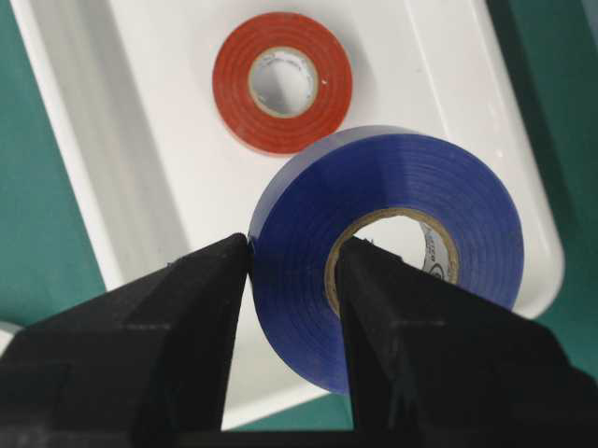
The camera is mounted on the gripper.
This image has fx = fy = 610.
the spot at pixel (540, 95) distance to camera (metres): 0.351
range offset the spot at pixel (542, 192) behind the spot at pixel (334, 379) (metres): 0.144
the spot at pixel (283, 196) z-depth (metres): 0.141
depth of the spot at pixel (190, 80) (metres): 0.327
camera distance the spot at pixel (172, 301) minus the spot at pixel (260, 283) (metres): -0.044
